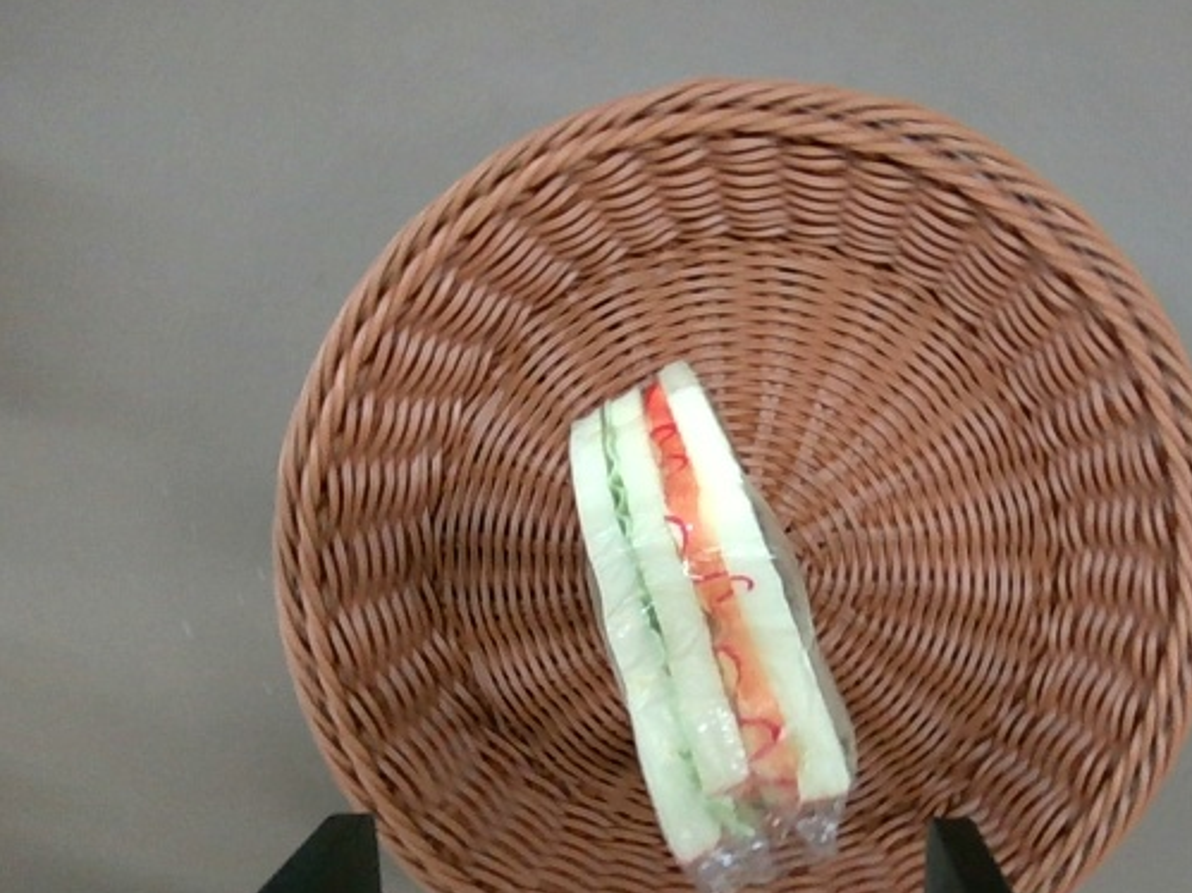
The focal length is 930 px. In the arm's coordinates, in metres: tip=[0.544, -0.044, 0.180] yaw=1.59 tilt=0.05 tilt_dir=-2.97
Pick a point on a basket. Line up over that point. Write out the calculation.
Basket: at (951, 385)
Going straight down, the gripper lands at: (679, 713)
Error right in the picture ≈ 0.089 m
Error up in the picture ≈ 0.084 m
Picture right, in the arm's axes = (cos(yaw), sin(yaw)) = (cos(1.59), sin(1.59)) = (-0.019, 1.000)
Picture up, in the arm's axes = (-sin(yaw), cos(yaw)) = (-1.000, -0.019)
Move = error right * picture right + error up * picture up = 0.089 * (-0.019, 1.000) + 0.084 * (-1.000, -0.019) = (-0.086, 0.087) m
Goal = tip + move = (0.544, -0.044) + (-0.086, 0.087) = (0.458, 0.043) m
Length of the move = sqrt((-0.086)^2 + 0.087^2) = 0.122 m
Lined up before moving (within 0.02 m)? 0.122 >= 0.02, so no
